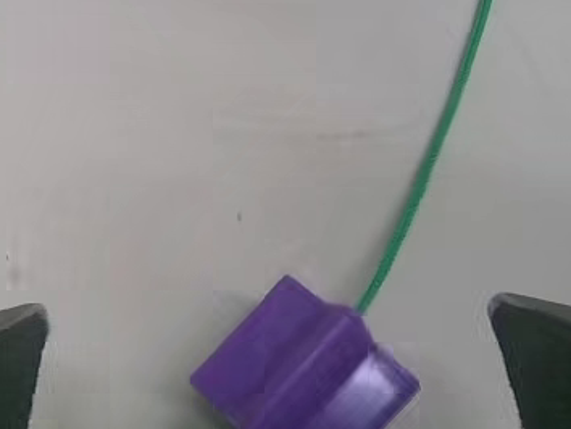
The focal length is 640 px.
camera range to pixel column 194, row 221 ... 14cm.
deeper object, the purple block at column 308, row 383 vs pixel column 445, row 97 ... Pixel column 445, row 97.
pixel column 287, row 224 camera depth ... 14cm.
